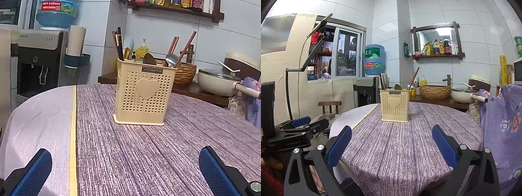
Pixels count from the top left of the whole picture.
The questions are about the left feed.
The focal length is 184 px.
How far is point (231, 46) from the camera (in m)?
1.249
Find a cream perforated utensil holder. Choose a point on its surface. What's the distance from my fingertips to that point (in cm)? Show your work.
Where the fingertips would meet: at (124, 144), depth: about 13.1 cm
Cream perforated utensil holder: at (142, 93), depth: about 43.8 cm
Ahead = object depth - fingertip depth = 43.8 - 13.1 = 30.7 cm
Right of the fingertips: about 4.2 cm
Down from the fingertips: about -4.3 cm
Straight-line distance = sqrt(ahead^2 + right^2 + down^2) = sqrt(30.7^2 + 4.2^2 + (-4.3)^2) = 31.3 cm
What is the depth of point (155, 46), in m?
1.411
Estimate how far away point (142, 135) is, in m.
0.405
